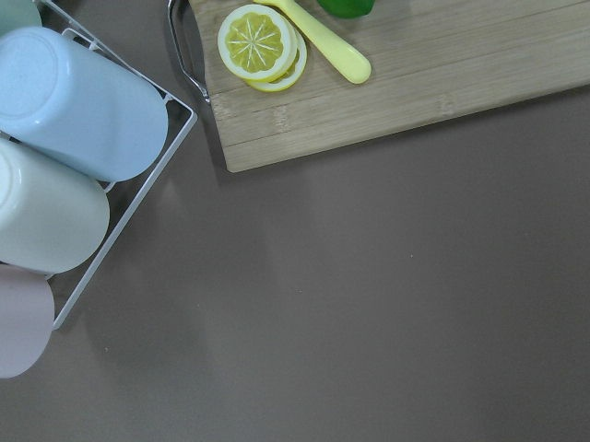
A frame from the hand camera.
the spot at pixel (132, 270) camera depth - 375 mm
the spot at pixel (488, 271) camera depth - 368 mm
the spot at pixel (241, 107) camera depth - 354 mm
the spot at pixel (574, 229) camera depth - 366 mm
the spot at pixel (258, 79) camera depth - 337 mm
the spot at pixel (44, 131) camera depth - 221 mm
